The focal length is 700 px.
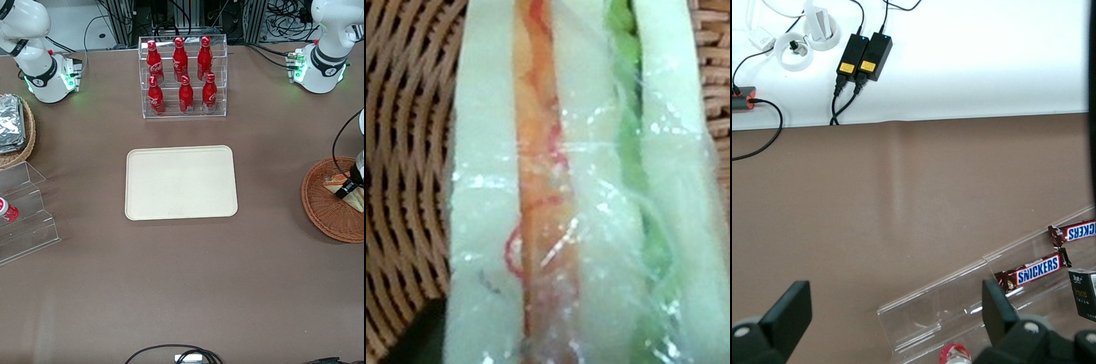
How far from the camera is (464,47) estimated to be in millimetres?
152

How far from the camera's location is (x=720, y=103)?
0.588 feet

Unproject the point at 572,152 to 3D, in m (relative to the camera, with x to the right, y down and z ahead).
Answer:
(0.005, -0.006, 0.133)

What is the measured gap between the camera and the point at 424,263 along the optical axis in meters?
0.210

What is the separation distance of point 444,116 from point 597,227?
86mm

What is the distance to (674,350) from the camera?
11.7 cm

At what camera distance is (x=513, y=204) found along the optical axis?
0.427 ft

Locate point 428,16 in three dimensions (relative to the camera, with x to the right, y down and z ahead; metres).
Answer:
(-0.031, -0.044, 0.191)

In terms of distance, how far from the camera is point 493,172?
0.135 m

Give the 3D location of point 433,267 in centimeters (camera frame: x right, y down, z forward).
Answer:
(-3.1, 2.4, 21.1)

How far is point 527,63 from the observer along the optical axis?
0.145m

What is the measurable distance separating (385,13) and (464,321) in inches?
4.12

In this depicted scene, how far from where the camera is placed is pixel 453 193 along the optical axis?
135 millimetres

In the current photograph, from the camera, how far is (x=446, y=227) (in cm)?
20.4

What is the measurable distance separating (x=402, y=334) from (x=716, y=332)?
0.063 m

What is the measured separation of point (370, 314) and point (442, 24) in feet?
0.285
